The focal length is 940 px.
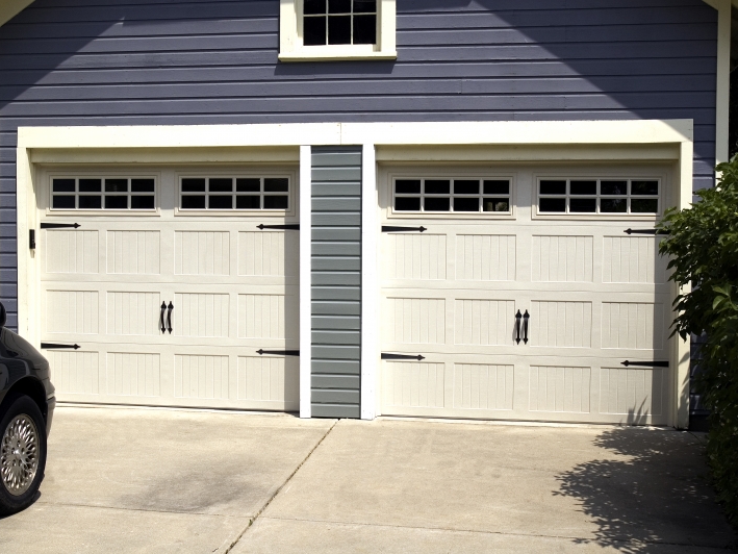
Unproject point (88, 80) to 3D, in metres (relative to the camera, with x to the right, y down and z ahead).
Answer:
(-2.64, -1.85, 8.81)

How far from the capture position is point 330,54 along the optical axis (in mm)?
8417

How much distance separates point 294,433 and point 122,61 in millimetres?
3825

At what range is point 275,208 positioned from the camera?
28.8 feet

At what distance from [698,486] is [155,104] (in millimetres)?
5680

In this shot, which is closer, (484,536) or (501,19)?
(484,536)

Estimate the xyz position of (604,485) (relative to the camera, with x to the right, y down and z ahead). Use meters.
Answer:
(1.60, 1.42, 6.43)

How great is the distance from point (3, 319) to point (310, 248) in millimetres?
3504

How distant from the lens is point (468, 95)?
8323 millimetres

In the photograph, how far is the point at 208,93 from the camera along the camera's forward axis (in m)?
8.62

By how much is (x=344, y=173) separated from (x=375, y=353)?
1.66m

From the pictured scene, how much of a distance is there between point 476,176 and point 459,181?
16 centimetres

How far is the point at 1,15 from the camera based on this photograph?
29.0 ft

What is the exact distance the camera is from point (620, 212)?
27.5ft

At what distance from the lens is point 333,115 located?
8.48 m

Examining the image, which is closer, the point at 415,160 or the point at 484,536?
the point at 484,536

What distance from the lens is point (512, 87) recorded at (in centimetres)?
828

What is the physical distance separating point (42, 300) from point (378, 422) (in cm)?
350

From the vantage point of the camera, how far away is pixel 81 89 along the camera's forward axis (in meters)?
8.82

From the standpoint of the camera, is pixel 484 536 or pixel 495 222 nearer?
pixel 484 536

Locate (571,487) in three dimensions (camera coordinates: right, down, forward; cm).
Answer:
(137, 143, 638)
